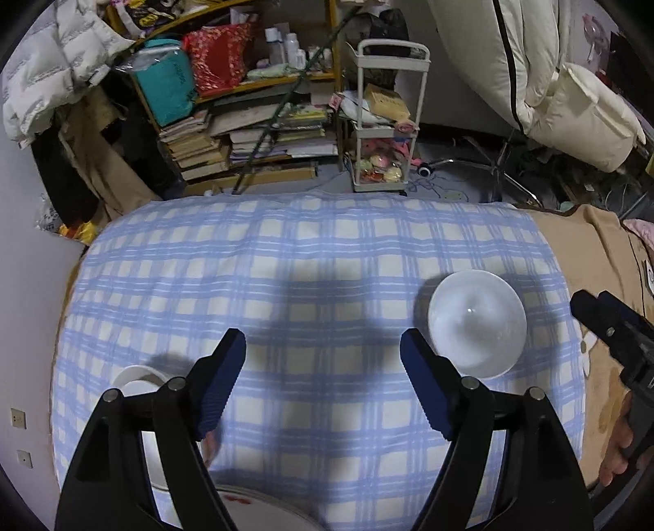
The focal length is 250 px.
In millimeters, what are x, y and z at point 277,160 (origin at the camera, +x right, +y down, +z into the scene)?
(-184, -424, 938)

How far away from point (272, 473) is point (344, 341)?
6.49 inches

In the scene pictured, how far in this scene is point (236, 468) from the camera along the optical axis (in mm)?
190

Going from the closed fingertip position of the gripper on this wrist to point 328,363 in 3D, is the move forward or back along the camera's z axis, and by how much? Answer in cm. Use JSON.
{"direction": "forward", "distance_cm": 11.2}

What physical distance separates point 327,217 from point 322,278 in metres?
0.094

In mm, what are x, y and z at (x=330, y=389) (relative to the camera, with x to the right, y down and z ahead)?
(7, 122, 229)

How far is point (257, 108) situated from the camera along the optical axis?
772mm

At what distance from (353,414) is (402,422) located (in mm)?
52

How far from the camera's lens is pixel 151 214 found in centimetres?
38.8

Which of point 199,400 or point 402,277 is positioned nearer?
point 199,400

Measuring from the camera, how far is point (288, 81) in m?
0.649

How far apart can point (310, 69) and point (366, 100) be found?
218 mm

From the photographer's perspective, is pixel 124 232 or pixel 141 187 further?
pixel 141 187

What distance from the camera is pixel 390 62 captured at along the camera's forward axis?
462 mm

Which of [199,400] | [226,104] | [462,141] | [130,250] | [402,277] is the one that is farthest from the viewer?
[462,141]

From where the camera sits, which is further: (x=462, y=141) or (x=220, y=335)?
(x=462, y=141)

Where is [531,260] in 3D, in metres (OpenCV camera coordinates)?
(0.310, -0.008, 0.283)

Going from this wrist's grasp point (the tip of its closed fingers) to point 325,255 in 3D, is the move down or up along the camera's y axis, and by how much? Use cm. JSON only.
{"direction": "up", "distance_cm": 4.7}

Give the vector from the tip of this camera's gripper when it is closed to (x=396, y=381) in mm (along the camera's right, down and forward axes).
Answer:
(74, 82, 99)

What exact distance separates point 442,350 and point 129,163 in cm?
115.1

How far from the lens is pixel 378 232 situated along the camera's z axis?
12.57 inches

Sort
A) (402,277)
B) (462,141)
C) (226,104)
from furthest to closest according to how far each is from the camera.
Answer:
(462,141) → (226,104) → (402,277)

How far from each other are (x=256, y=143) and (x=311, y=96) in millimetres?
267

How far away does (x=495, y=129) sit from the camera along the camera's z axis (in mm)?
1005

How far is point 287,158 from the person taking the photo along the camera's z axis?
3.065ft

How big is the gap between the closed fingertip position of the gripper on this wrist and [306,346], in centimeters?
13.5

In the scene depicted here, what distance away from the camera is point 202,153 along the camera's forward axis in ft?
2.711
